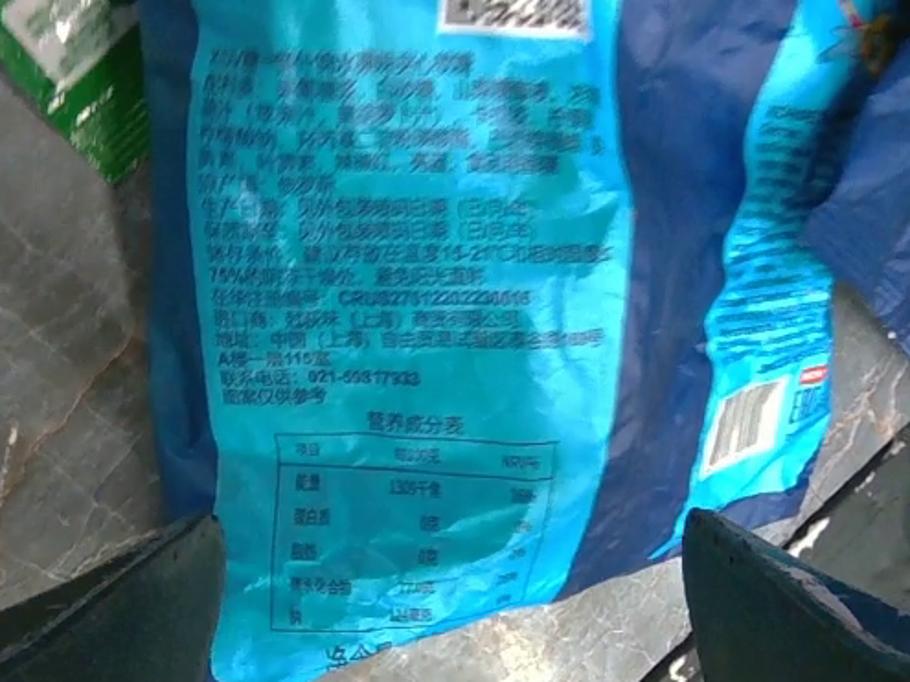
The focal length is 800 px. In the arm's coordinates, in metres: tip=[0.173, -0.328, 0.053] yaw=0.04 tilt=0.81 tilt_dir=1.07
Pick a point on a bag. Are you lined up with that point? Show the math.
Bag: at (493, 296)
Spot straight below the gripper: (438, 525)
Error right in the image ≈ 0.007 m
Error up in the image ≈ 0.043 m
Image right, in the arm's axes = (cos(yaw), sin(yaw)) = (cos(0.04), sin(0.04)) = (0.999, 0.040)
Image up, in the arm's axes = (-sin(yaw), cos(yaw)) = (-0.040, 0.999)
Move = error right × image right + error up × image up = 0.007 × (0.999, 0.040) + 0.043 × (-0.040, 0.999) = (0.005, 0.043) m
New position = tip + move = (0.173, -0.328) + (0.005, 0.043) = (0.178, -0.285) m
Distance to move = √(0.005² + 0.043²) = 0.043 m
Lined up (within 0.02 m)? 0.043 ≥ 0.02, so no
